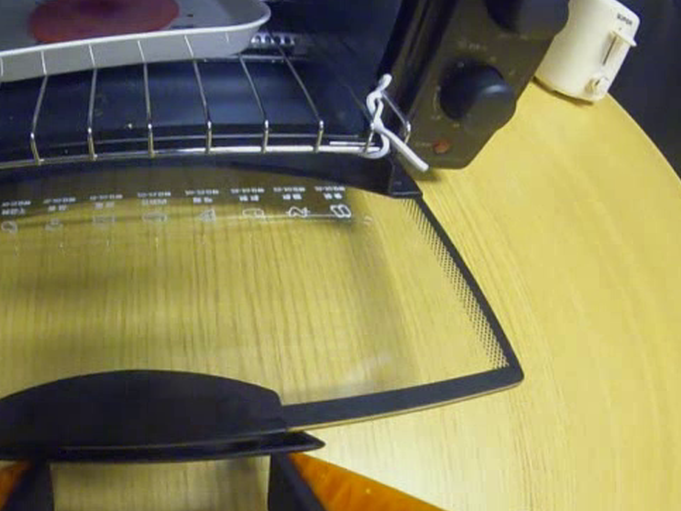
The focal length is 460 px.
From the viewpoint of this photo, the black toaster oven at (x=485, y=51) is 19 cm away.
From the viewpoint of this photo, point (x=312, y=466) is 13 cm away.
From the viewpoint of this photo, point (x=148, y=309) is 18 cm away.
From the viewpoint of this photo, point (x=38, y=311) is 16 cm away.
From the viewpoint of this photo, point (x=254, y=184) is 25 cm away.
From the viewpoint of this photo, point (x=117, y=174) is 22 cm away.
